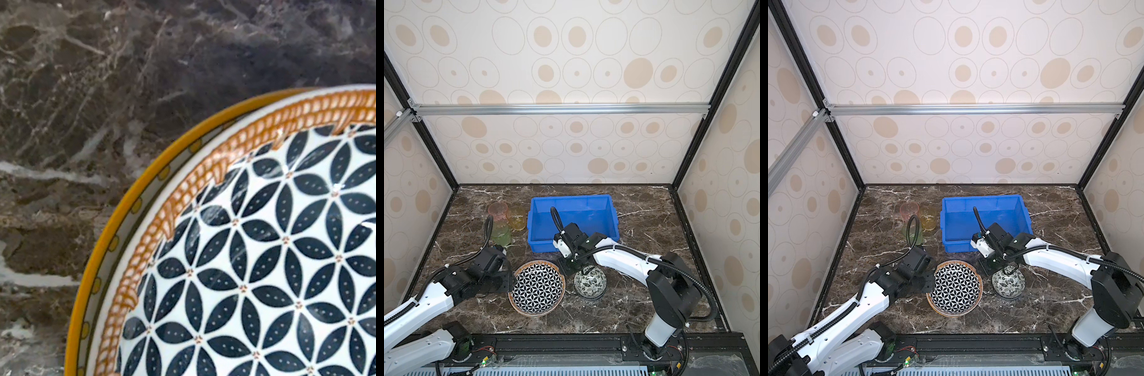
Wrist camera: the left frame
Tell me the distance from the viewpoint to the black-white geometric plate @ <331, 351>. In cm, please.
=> 18.1 cm
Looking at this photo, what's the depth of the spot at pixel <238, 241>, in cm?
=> 16.8 cm
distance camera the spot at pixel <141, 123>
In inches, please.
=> 7.3 in
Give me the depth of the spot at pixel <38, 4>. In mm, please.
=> 174 mm
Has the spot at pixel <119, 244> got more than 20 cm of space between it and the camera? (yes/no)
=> No
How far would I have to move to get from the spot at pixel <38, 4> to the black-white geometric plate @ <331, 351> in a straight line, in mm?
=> 183 mm
